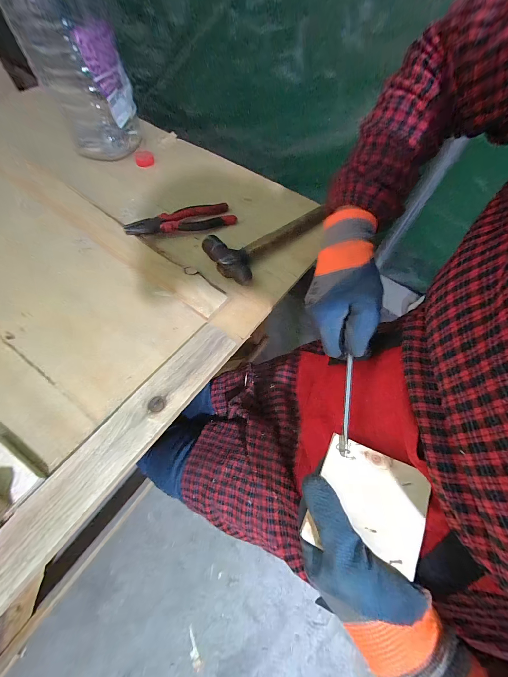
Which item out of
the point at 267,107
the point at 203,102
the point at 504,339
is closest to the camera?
the point at 504,339

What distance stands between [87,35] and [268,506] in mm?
761

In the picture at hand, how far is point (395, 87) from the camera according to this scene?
256 millimetres

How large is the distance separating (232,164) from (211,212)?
159 mm

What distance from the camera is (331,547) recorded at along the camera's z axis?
0.626ft

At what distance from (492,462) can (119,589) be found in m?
0.970

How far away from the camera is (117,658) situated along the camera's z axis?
0.654 meters

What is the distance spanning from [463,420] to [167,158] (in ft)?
2.197

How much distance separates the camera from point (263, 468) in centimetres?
36.3

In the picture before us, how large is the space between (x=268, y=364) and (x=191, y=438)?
0.205m

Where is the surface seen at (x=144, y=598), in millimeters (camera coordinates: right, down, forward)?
(-301, 714, 695)

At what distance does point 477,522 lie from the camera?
0.171 meters

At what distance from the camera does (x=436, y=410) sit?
195 mm

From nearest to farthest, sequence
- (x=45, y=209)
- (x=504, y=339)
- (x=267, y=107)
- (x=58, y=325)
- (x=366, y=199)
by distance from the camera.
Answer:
(x=504, y=339) < (x=366, y=199) < (x=58, y=325) < (x=45, y=209) < (x=267, y=107)

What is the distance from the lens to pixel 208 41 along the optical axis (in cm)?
55.8

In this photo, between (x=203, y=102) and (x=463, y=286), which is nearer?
(x=463, y=286)

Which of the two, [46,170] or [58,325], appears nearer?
[58,325]

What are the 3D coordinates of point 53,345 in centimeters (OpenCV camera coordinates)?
(-28.5, 1.0, 36.0)

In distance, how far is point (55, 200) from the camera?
480mm

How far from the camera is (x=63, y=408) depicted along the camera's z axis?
0.321m

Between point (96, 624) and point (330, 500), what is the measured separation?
3.004 ft

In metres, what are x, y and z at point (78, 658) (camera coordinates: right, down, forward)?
(-0.451, 0.821, 0.649)
